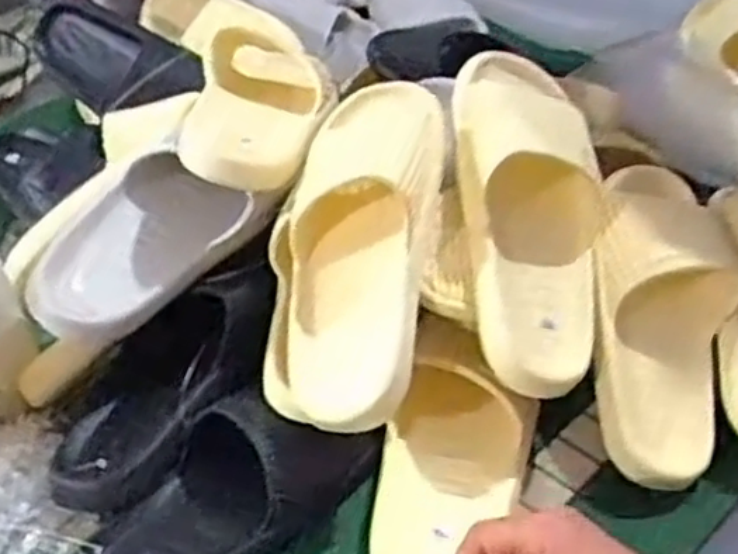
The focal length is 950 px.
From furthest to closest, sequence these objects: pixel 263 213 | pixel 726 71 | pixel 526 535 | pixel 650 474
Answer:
pixel 726 71
pixel 263 213
pixel 650 474
pixel 526 535

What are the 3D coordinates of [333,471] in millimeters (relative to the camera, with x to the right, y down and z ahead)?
(-24, 132, 646)

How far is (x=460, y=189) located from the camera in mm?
679

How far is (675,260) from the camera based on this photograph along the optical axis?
0.633m

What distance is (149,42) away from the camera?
0.930 metres

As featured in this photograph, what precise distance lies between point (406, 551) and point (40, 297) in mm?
304

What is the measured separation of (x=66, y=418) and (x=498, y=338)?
0.336 m

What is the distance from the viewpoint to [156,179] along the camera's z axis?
71.7 centimetres

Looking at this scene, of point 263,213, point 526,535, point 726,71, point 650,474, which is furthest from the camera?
point 726,71

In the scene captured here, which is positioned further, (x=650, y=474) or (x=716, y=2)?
(x=716, y=2)

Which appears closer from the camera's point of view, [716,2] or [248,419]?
[248,419]

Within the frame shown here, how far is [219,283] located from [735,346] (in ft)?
1.225

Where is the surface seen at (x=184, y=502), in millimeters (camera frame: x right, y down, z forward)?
(-120, 147, 623)

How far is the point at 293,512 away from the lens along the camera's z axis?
2.063 feet

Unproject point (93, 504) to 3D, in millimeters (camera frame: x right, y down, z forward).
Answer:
(-180, 148, 626)

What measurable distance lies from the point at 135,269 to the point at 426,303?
22.1cm

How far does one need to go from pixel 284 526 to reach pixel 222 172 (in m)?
0.245

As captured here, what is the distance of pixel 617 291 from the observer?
0.646 metres

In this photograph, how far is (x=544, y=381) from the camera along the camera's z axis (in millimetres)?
610

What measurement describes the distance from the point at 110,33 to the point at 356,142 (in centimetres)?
39.6

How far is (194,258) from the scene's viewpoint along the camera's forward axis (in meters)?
0.736

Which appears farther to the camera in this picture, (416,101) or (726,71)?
(726,71)

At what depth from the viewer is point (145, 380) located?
2.371 ft
